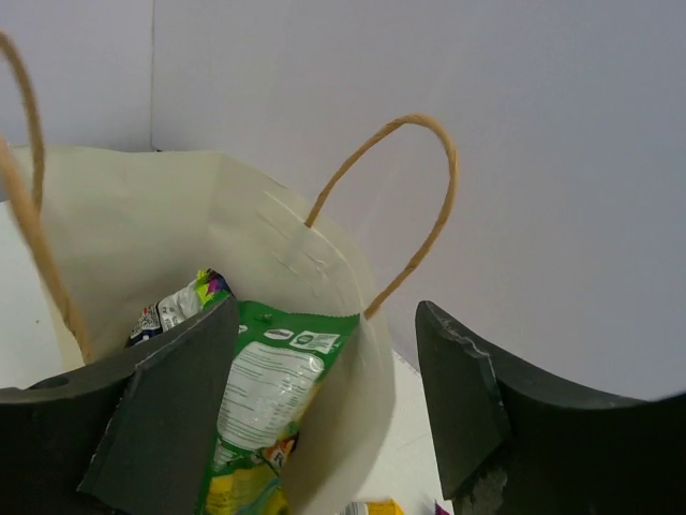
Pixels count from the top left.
Query: How far does the camera sit from pixel (205,56)?
Result: 522 millimetres.
Query: How far does the camera sit from the green packet located at (270,392)?
Result: 225 millimetres.
Query: How far does the camera sit from pixel (442,471)?
Result: 109 millimetres.
Query: How far does the camera sit from pixel (468,174)?
Result: 398 millimetres.
